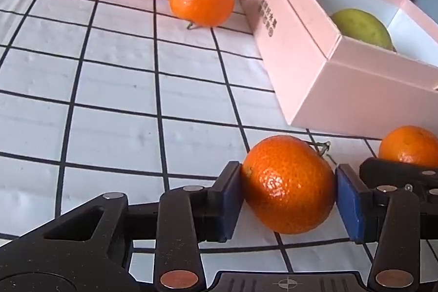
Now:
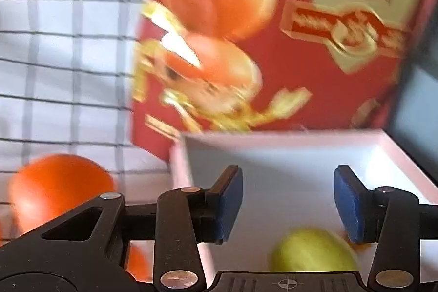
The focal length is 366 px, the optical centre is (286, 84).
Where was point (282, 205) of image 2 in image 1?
hidden
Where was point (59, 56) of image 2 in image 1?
out of view
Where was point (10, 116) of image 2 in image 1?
out of view
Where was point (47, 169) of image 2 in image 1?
out of view
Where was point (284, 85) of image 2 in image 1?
out of view
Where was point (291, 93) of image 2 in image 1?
out of view
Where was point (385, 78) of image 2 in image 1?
out of view
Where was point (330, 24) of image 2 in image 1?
out of view
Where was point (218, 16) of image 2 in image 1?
out of view
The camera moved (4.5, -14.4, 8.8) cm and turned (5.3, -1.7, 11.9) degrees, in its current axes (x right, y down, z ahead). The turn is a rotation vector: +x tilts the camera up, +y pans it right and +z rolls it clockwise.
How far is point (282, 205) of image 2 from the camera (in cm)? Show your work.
Match in image 1: hidden, so can't triangulate
Depth by eye ≈ 31.6 cm
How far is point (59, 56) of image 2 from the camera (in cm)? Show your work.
Match in image 1: out of view, so can't triangulate
Depth by eye ≈ 31.5 cm
